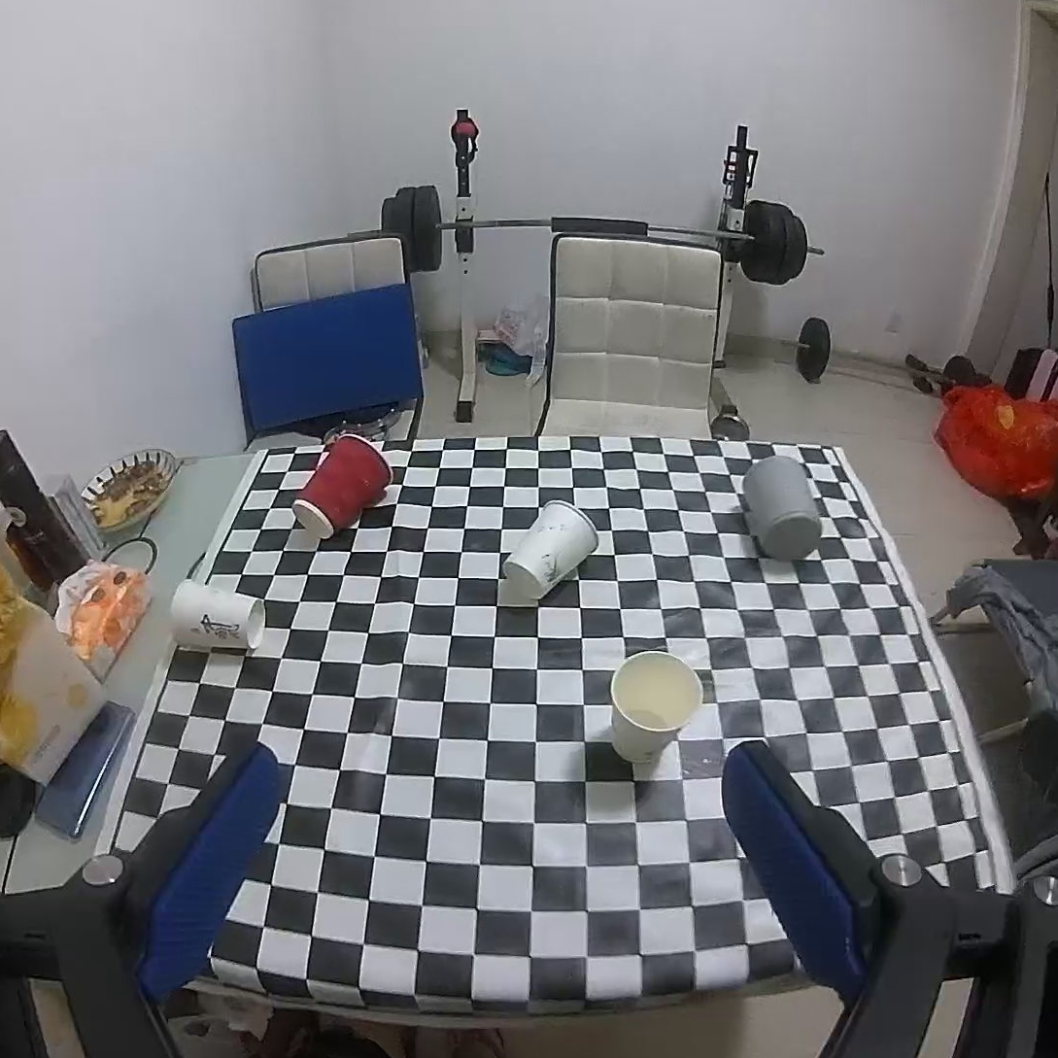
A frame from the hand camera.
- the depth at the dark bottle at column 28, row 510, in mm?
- Roughly 533 millimeters
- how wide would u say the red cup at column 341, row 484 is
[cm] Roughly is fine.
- Roughly 8 centimeters
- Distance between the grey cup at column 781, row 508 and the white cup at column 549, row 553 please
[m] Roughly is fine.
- Roughly 0.28 meters
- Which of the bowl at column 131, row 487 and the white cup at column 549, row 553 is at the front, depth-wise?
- The white cup
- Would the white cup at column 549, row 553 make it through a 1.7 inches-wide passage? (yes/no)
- No
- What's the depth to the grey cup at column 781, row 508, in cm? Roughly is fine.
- Roughly 63 centimeters
